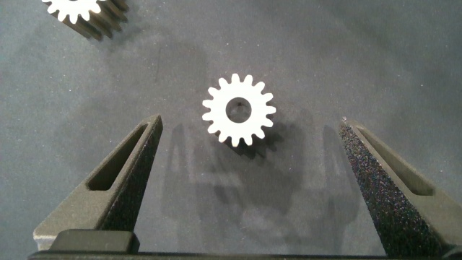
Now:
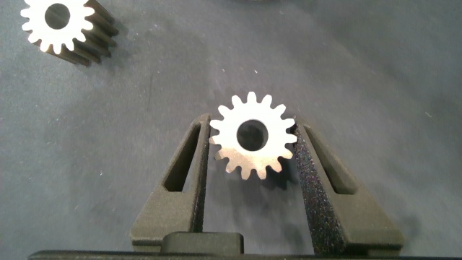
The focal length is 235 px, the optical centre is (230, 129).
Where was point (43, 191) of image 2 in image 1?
[55, 158]
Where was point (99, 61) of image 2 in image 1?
[111, 35]
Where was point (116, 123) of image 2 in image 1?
[126, 93]
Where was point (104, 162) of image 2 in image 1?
[113, 130]
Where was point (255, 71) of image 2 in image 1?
[257, 45]
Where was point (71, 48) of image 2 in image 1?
[87, 18]
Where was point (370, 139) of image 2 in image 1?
[367, 108]
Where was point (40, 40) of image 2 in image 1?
[57, 10]
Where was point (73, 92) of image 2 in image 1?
[85, 65]
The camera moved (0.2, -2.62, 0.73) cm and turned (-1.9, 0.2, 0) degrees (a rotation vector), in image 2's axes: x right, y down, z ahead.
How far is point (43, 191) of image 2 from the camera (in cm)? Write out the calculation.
Same point in image 1: (55, 158)
Lens distortion: small
Without the rotation = (55, 158) rotated by (1.9, -0.2, 0) degrees = (54, 150)
Shift in y = 150 - 191 = -41 px
Pixels from centre = 150 - 129 = 21 px
Depth = (focal length * move down - pixels from centre * move ahead) / shift = (235 * (-2.62) - 21 * 0.73) / (-41) = (-615.7 - 15.33) / (-41) = -631.03 / (-41) = 15.4 cm
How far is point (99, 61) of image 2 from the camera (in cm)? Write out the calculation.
Same point in image 1: (111, 35)
Lens distortion: small
Without the rotation = (111, 35) rotated by (1.9, -0.2, 0) degrees = (108, 26)
Shift in y = 26 - 61 = -35 px
Pixels from centre = 26 - 129 = -103 px
Depth = (focal length * move down - pixels from centre * move ahead) / shift = (235 * (-2.62) - (-103) * 0.73) / (-35) = (-615.7 - (-75.19)) / (-35) = -540.51 / (-35) = 15.4 cm
